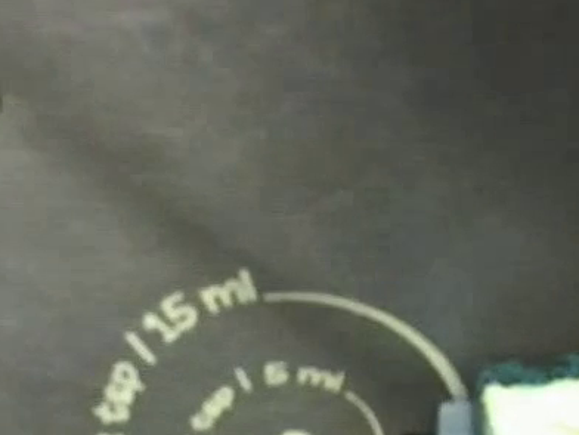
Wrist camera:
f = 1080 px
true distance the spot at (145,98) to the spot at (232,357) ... 0.041 metres
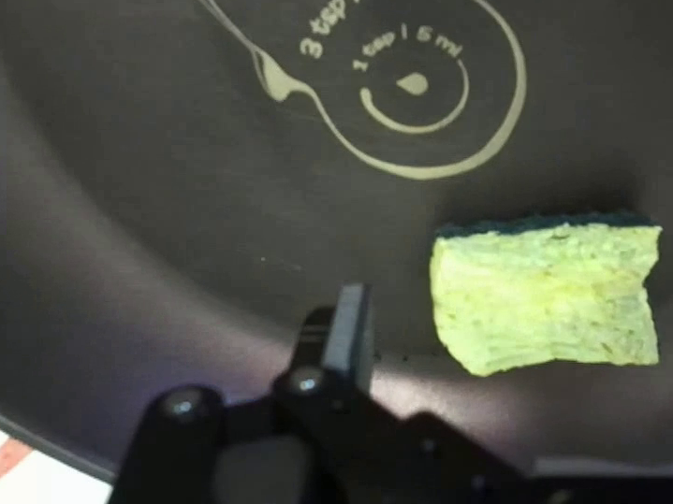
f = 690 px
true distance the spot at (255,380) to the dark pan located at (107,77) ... 0.113 metres
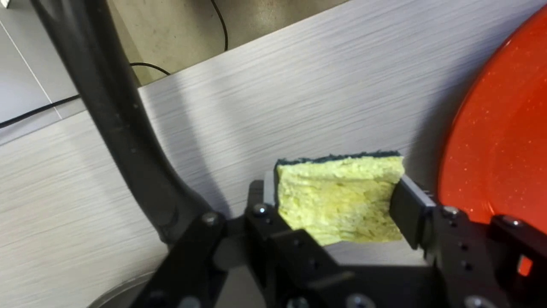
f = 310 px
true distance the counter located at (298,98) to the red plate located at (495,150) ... 0.143 metres
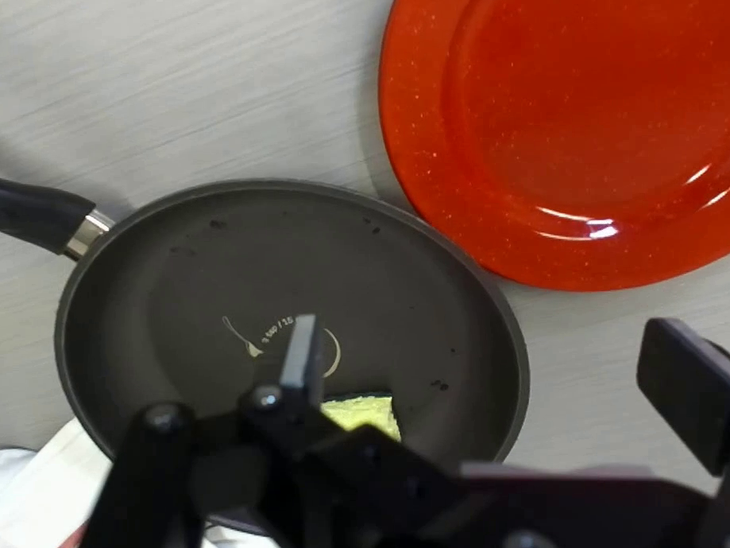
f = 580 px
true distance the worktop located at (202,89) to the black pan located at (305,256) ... 0.123 metres
